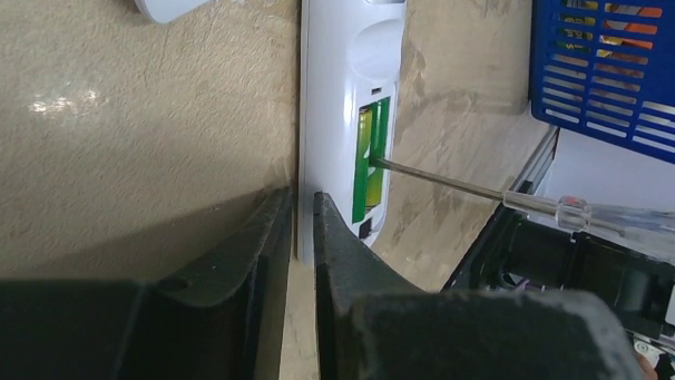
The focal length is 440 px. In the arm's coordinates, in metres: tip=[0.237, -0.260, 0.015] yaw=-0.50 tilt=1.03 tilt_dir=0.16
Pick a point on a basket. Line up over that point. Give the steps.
Basket: at (602, 80)
Going straight down, the gripper lands at: (282, 196)
Gap right in the picture ≈ 0.364 m
Gap up in the picture ≈ -0.001 m
Picture right, in the arm's axes = (cos(yaw), sin(yaw)) = (cos(-0.50), sin(-0.50)) = (0.878, -0.479)
Picture up, in the arm's axes = (-sin(yaw), cos(yaw)) = (0.479, 0.878)
Move = gap right × picture right + gap up × picture up = 0.364 × (0.878, -0.479) + (-0.001) × (0.479, 0.878) = (0.319, -0.175) m
New position = tip + move = (0.237, -0.260) + (0.319, -0.175) = (0.556, -0.435) m
Distance to move = √(0.319² + (-0.175)²) = 0.364 m
Lined up to begin with (within 0.02 m)? 0.364 ≥ 0.02, so no
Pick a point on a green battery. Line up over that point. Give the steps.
Green battery: at (364, 114)
Going straight down, the gripper lands at: (282, 196)
Gap right in the picture ≈ 0.021 m
Gap up in the picture ≈ 0.029 m
Picture right, in the arm's axes = (cos(yaw), sin(yaw)) = (cos(-0.50), sin(-0.50)) = (0.878, -0.479)
Picture up, in the arm's axes = (-sin(yaw), cos(yaw)) = (0.479, 0.878)
Move = gap right × picture right + gap up × picture up = 0.021 × (0.878, -0.479) + 0.029 × (0.479, 0.878) = (0.032, 0.015) m
New position = tip + move = (0.237, -0.260) + (0.032, 0.015) = (0.269, -0.245) m
Distance to move = √(0.032² + 0.015²) = 0.035 m
Lined up to begin with (within 0.02 m)? 0.035 ≥ 0.02, so no
